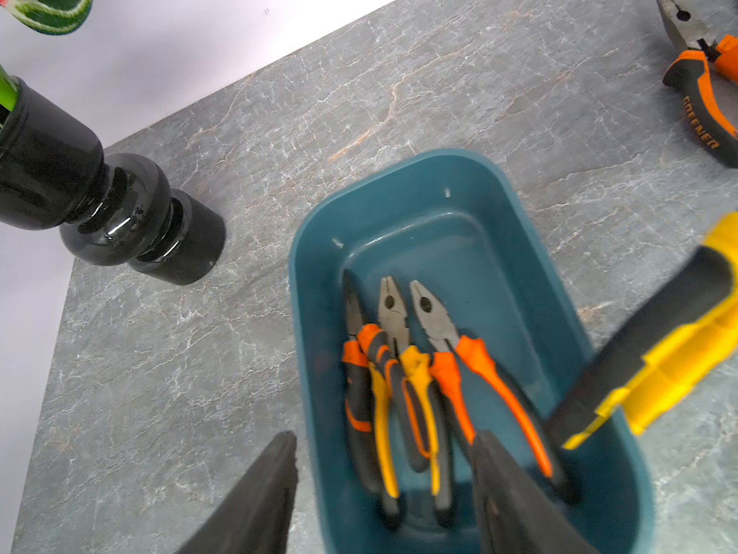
The gripper must shift which way to line up with the orange pliers at (444,339), left or right?
right
How far ahead, along the approach direction, is the teal storage box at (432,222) from the gripper fingers, in m? Leave out the unit.
0.204
Which horizontal and vertical shift centers the end effector on the teal storage box, in m? Leave out the unit. Count right and down as positive.
0.050, -0.001
How far does the arm still need to advance before the fingertips are even with the orange pliers at (444,339), in m? Leave out the unit.
0.122
